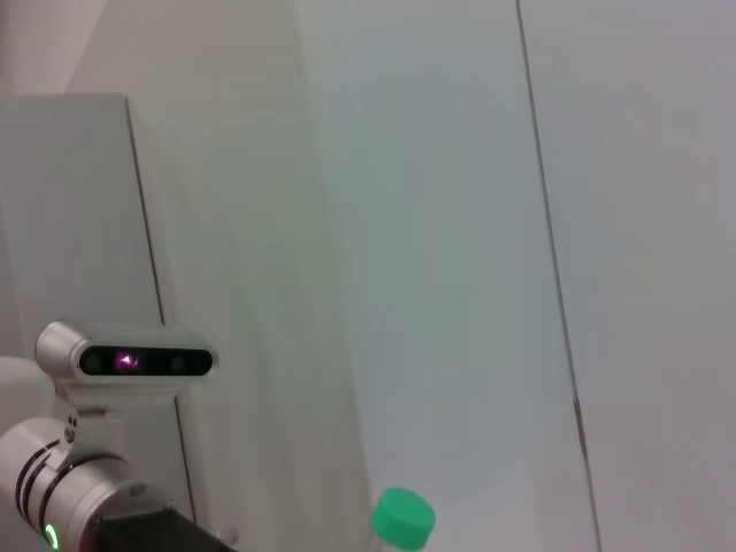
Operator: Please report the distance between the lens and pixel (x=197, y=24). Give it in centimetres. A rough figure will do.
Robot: 153 cm
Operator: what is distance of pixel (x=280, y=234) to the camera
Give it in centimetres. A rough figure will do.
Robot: 134 cm
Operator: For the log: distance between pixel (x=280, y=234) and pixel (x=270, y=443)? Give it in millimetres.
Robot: 468 mm
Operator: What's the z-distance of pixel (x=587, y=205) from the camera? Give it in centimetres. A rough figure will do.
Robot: 53 cm
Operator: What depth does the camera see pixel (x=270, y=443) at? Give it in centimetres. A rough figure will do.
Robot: 150 cm
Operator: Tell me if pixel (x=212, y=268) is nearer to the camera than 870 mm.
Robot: no
